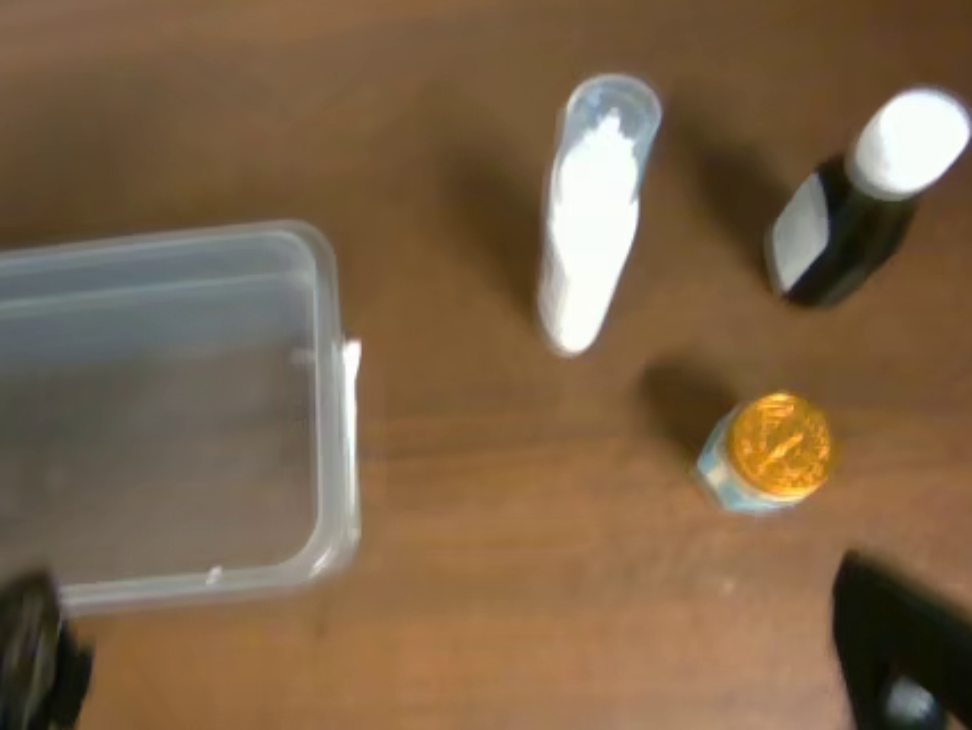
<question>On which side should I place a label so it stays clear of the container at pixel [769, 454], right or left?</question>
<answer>Left</answer>
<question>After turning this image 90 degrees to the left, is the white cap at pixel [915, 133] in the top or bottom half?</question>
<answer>Top</answer>
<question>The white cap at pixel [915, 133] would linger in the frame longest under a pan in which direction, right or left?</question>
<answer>Right</answer>
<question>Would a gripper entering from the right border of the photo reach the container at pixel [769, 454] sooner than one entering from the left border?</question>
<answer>Yes</answer>
